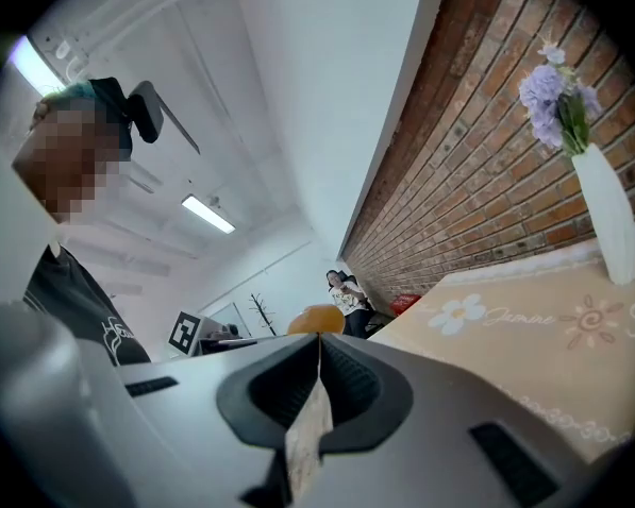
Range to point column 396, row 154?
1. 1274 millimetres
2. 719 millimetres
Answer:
2. 719 millimetres
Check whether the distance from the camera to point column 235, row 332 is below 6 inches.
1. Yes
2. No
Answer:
2. No
